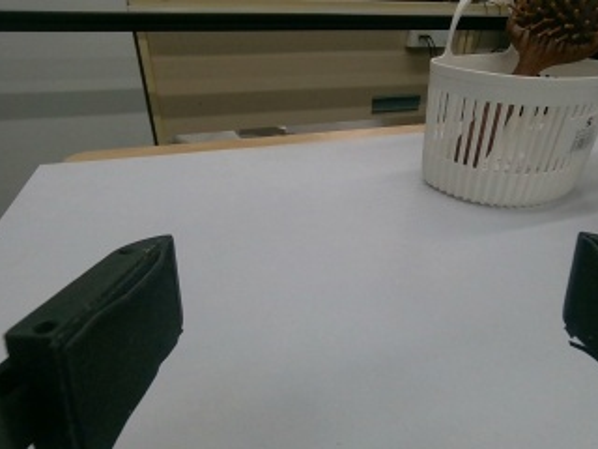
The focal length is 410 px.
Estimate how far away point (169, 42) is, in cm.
123.6
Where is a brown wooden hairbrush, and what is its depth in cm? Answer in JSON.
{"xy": [557, 30], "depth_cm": 32.1}
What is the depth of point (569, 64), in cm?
36.8
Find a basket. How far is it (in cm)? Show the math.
Pixel: (511, 124)
Edges: (427, 117), (596, 139)
Size in pixels = √((596 - 427)² + (139 - 117)²) = 170 px
Physical size ≈ 13.0 cm
Distance = focal length · physical size / size in pixels = 410 · 13.0 / 170 = 31.4 cm
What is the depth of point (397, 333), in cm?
20.3
